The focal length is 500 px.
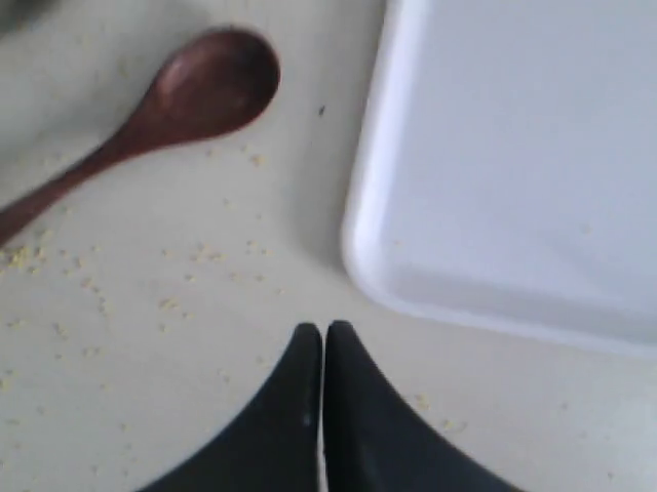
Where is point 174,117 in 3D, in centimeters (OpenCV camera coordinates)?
(-6.0, -4.3, 20.0)

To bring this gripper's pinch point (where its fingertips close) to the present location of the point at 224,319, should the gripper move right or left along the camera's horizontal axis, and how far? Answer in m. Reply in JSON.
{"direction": "left", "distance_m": 0.043}

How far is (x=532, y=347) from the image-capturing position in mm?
232

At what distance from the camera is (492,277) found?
225 millimetres

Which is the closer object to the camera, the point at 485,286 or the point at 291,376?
the point at 291,376

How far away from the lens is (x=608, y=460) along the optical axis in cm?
24.3

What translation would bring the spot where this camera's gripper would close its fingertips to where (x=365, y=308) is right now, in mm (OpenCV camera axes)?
(18, 4, 100)

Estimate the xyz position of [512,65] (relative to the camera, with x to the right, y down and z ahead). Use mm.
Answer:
(79, -69, 218)

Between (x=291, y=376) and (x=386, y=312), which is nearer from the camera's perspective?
(x=291, y=376)

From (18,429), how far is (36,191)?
0.324 feet

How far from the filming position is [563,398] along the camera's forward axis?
0.236 m

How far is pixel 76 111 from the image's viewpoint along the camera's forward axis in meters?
0.201

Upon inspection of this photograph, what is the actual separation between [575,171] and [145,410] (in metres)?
0.212

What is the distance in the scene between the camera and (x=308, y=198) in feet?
0.700

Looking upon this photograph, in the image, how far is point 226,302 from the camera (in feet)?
0.700

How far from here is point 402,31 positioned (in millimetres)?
205

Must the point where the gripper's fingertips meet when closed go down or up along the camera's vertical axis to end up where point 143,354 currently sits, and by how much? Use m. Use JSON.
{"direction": "down", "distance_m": 0.022}

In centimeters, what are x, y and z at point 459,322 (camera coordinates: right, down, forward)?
(5.8, 4.3, 22.2)

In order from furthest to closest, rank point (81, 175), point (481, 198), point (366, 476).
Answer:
point (481, 198)
point (81, 175)
point (366, 476)

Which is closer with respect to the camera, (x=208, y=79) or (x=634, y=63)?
(x=208, y=79)

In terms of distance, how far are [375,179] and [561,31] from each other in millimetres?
104

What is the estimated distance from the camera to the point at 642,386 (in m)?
0.240

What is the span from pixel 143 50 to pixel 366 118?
0.093 meters

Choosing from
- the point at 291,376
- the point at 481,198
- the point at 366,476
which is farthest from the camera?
the point at 481,198

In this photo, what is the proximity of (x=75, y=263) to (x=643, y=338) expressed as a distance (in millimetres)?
249

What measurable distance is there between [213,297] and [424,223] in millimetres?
95

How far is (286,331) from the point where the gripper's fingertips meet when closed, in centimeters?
10.0
